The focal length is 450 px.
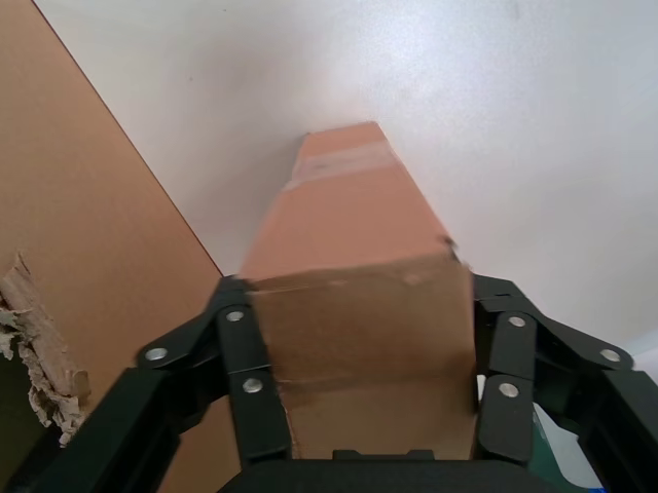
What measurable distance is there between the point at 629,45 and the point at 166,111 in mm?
334

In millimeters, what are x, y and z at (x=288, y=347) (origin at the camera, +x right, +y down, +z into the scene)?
(-10, 25, 112)

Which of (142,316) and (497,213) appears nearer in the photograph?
(142,316)

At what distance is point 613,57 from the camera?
1.038 ft

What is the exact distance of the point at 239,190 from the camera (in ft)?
1.15

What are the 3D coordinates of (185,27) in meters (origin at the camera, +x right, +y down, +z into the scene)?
(-0.096, -0.147, 0.300)

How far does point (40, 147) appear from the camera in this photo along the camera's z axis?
237mm

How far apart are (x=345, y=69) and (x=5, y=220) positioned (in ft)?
0.74

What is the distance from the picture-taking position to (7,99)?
0.23 metres

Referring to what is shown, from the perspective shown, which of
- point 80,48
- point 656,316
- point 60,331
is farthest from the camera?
point 656,316

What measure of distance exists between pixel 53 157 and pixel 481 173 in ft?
0.95

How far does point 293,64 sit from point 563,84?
0.20 meters

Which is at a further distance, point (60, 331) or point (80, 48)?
point (80, 48)

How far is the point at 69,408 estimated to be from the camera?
6.85 inches

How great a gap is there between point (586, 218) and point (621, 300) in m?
0.10

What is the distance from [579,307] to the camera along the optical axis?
41.1 centimetres

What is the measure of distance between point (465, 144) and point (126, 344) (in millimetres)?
269

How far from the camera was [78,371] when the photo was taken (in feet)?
0.61

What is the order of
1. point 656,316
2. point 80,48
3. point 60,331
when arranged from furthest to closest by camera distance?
point 656,316 → point 80,48 → point 60,331

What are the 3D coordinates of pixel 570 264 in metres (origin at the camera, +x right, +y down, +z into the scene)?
(0.214, 0.016, 0.392)

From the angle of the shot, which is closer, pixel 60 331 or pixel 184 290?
pixel 60 331

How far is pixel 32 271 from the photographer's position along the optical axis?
0.631 ft

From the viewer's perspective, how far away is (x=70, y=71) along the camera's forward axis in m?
0.30
